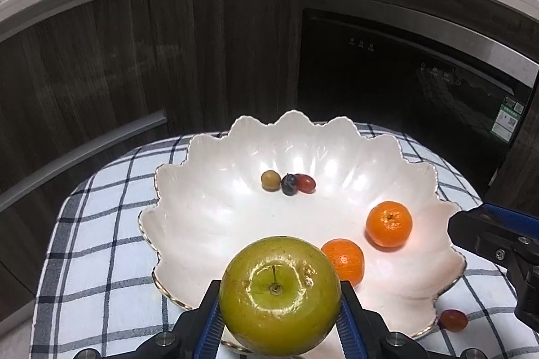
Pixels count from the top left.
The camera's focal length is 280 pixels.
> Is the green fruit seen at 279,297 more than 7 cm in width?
nope
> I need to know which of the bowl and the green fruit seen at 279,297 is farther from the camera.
bowl
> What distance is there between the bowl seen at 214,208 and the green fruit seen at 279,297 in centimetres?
20.9
